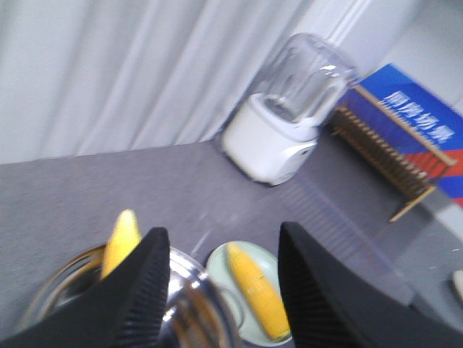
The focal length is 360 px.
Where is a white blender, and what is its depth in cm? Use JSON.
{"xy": [270, 135], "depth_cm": 88.5}
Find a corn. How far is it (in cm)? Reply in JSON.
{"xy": [262, 297], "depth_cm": 62.5}
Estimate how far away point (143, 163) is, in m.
0.821
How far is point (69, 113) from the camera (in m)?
0.652
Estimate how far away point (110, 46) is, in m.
0.600
